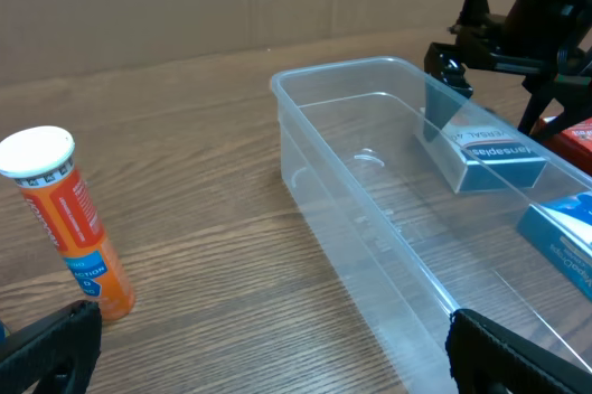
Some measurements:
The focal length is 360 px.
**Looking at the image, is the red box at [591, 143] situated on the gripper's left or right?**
Easy: right.

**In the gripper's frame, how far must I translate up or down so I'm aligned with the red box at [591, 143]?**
Go 3.9cm down.

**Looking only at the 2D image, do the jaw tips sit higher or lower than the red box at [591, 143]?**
The jaw tips are lower in the 2D image.

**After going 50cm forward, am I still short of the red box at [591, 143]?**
No

